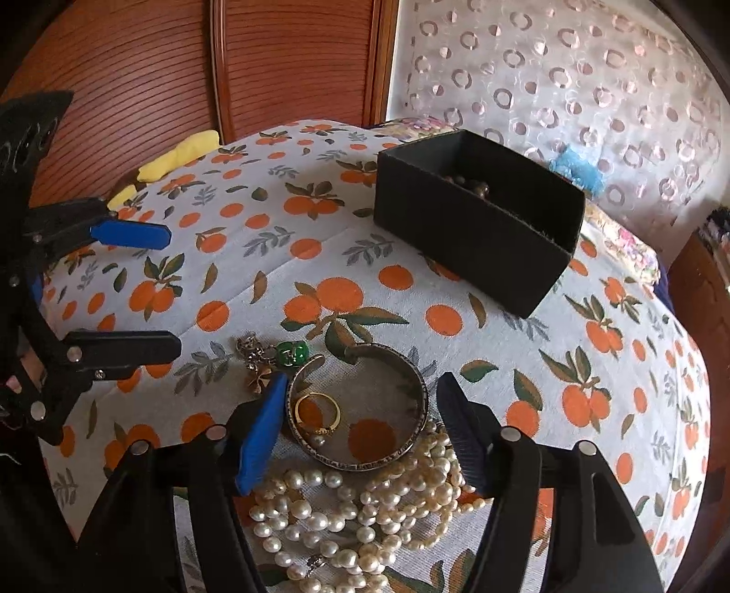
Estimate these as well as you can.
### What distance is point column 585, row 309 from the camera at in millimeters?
approx. 163 mm

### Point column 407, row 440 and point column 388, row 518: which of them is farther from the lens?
point column 407, row 440

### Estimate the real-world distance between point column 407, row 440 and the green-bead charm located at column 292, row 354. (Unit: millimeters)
approx. 66 mm

